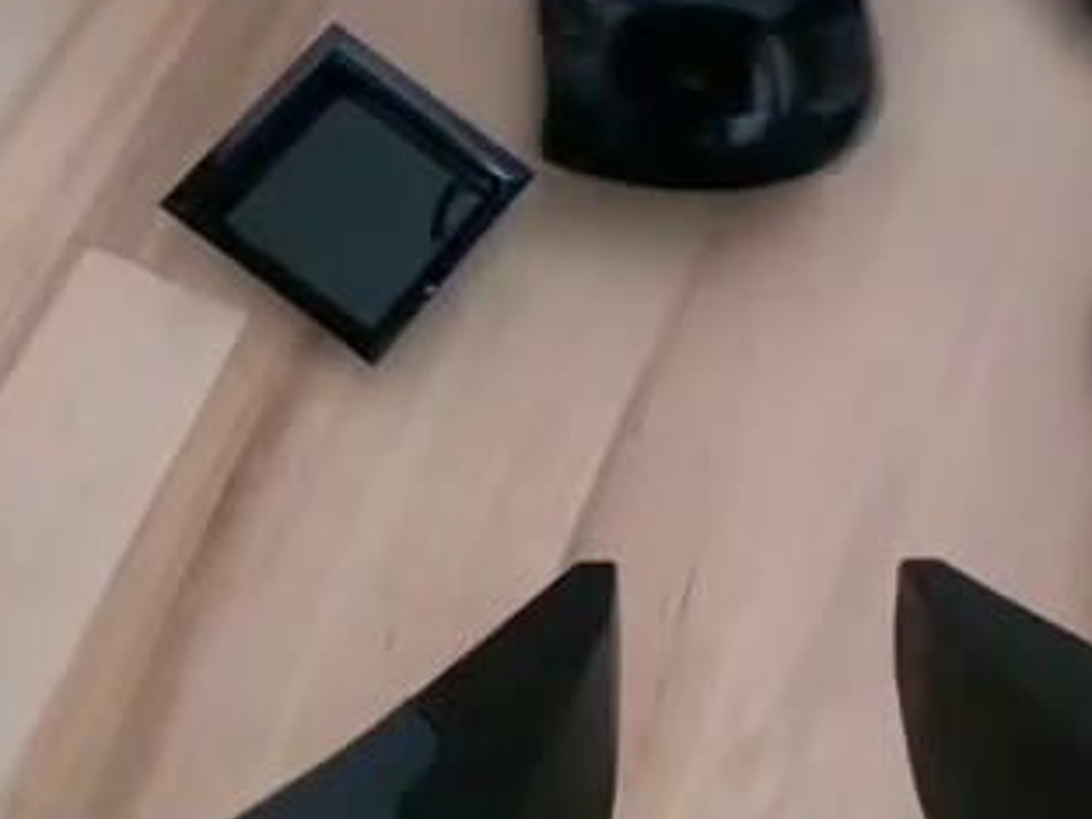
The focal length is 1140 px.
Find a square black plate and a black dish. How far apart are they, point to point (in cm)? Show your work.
Square black plate: at (348, 190), depth ≈ 27.8 cm
Black dish: at (705, 29), depth ≈ 28.1 cm
Offset in the image plane ≈ 9.7 cm
Depth offset = 28.1 − 27.8 = 0.3 cm
Distance = √(offset in the image plane² + depth offset²) = √(9.7² + 0.3²) = 9.7 cm
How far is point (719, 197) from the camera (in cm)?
30.2
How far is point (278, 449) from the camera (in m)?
0.268
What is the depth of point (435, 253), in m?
0.278
